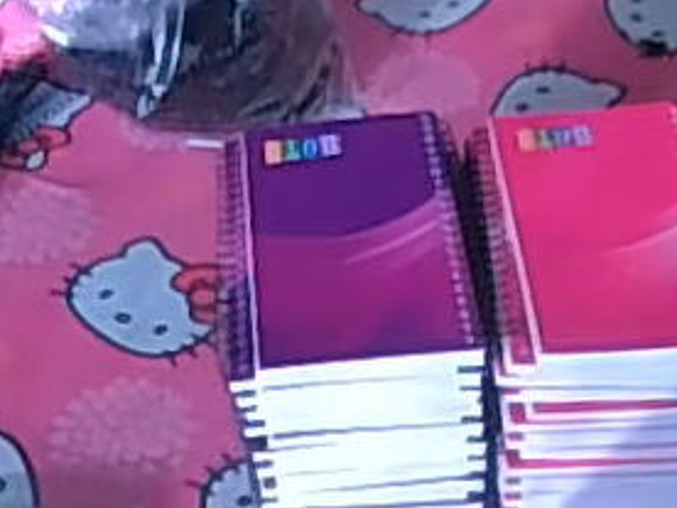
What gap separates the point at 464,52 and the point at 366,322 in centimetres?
41.9

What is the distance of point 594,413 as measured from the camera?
1.786 feet

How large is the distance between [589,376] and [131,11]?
33.3 cm

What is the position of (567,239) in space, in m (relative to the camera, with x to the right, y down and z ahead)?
(0.086, -0.006, 0.554)

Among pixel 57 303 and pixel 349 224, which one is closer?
pixel 349 224

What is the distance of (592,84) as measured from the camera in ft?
2.953

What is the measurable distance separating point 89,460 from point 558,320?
0.275 metres

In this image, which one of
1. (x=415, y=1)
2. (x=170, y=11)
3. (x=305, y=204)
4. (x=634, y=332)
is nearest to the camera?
(x=634, y=332)

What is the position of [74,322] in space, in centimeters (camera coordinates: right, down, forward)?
(-13.7, 3.6, 77.1)

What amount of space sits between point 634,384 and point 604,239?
56mm

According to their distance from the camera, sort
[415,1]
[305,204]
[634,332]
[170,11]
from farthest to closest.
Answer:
[415,1]
[170,11]
[305,204]
[634,332]

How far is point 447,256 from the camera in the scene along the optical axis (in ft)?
1.815

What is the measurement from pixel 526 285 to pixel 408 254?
0.150 feet

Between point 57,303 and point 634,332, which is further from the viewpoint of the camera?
point 57,303

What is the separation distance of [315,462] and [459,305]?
0.085m

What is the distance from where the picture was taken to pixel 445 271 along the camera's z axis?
0.548 metres

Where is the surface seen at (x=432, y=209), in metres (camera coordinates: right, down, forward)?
(0.036, -0.017, 0.571)

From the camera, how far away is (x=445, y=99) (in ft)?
2.889

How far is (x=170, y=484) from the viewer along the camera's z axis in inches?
27.28

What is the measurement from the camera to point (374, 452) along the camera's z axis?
0.566 metres

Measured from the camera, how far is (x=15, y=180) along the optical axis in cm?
84.9

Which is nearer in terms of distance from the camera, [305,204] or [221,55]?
[305,204]

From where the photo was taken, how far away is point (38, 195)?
0.841 m
